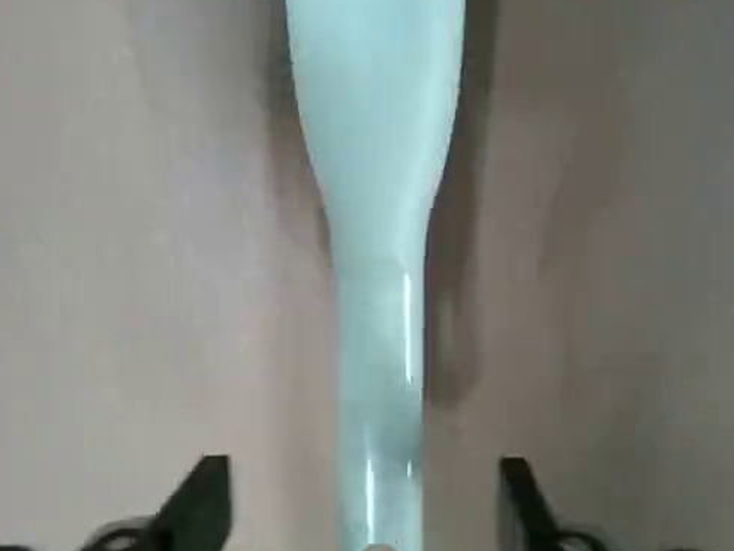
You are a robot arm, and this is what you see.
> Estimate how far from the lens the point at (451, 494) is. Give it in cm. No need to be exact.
~26 centimetres
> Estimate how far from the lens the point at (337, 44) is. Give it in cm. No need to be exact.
~12 centimetres
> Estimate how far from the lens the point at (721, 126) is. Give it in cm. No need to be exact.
~18 centimetres
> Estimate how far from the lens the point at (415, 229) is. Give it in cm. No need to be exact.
~14 centimetres
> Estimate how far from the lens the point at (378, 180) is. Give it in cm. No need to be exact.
~14 centimetres
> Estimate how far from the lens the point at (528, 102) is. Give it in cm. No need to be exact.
~18 centimetres
